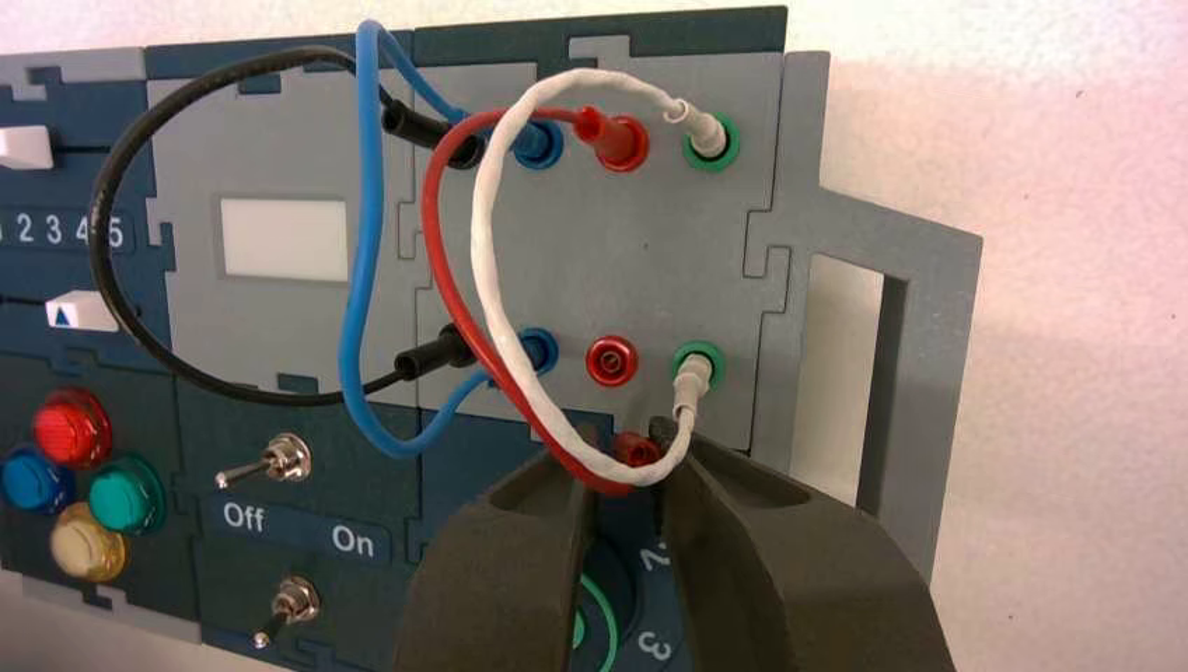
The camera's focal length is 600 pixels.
is the empty red socket near <612, 359> more than 0.04 metres across
A: No
B: Yes
A

So if the green-ringed socket near <715, 360> were to go to where the grey panel near <561, 268> is, what's that move in the camera's left/right, up/down and forward/back?
A: right 0.040 metres / down 0.025 metres / forward 0.009 metres
B: right 0.040 metres / up 0.025 metres / forward 0.009 metres
C: left 0.040 metres / down 0.025 metres / forward 0.009 metres
D: left 0.040 metres / up 0.025 metres / forward 0.009 metres
D

